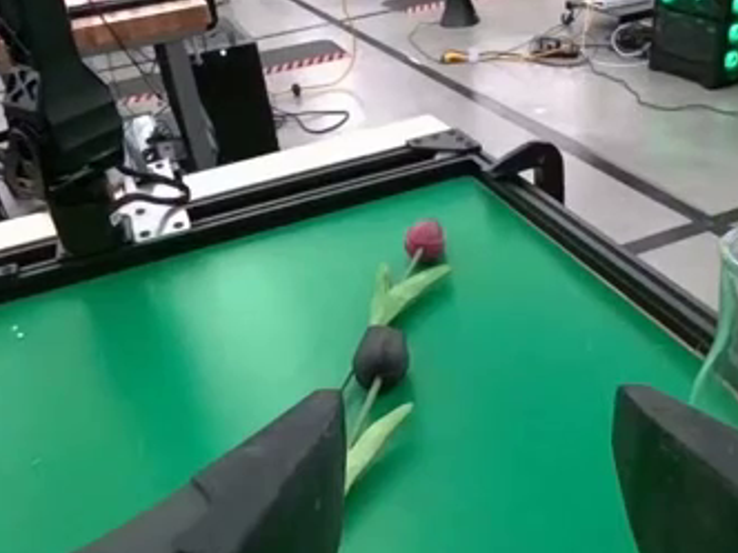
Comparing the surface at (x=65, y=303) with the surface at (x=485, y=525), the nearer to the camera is the surface at (x=485, y=525).
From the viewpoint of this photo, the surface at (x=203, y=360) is 51.3 cm away.
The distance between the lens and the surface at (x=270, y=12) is 565.9 cm.
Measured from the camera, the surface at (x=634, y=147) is 299.9 cm away.
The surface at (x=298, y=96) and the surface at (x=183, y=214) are 363.1 cm apart.
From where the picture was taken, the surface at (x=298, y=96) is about 418.2 cm away.
